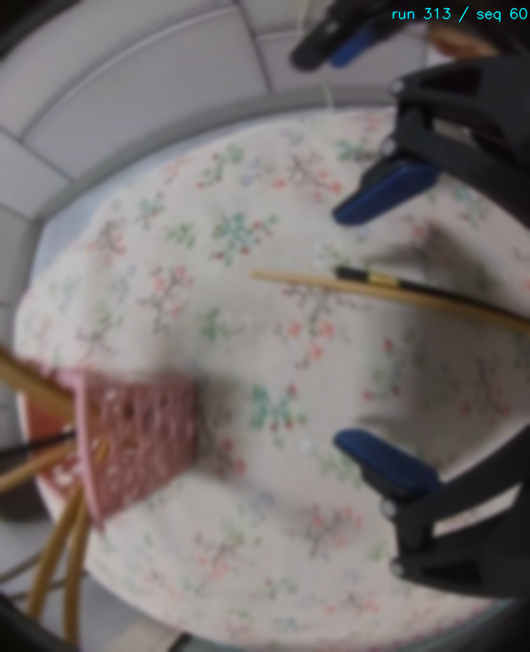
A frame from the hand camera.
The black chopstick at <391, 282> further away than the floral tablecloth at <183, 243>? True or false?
false
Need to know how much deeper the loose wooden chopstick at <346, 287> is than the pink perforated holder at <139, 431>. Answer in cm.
4.6
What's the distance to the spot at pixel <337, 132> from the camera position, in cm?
17.6
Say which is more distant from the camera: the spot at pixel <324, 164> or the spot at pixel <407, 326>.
spot at pixel <324, 164>
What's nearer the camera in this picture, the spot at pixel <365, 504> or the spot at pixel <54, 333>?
spot at pixel <365, 504>
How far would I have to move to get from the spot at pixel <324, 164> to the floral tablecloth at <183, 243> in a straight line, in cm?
13.5
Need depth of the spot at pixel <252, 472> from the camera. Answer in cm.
15.1
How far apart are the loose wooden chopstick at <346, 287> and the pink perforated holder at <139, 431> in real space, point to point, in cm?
14.8
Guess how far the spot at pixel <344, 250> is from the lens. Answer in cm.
16.0
